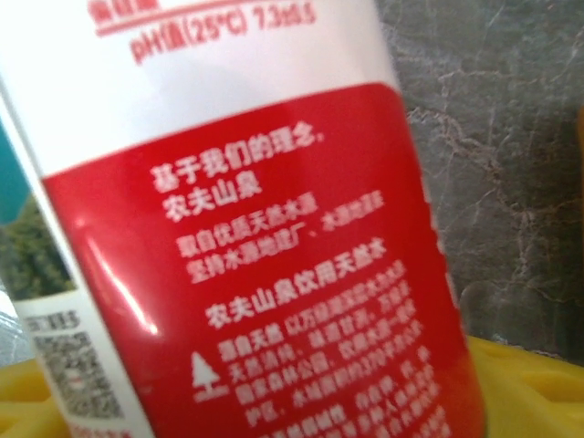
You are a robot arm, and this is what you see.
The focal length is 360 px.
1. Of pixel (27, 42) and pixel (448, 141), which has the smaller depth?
pixel (27, 42)
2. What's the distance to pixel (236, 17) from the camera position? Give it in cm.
3.2 cm
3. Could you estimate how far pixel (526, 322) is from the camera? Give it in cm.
9.8 cm
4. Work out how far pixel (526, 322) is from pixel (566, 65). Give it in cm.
6.8 cm
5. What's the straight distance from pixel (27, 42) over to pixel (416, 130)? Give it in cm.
8.1 cm
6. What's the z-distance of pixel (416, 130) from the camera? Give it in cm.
9.0 cm
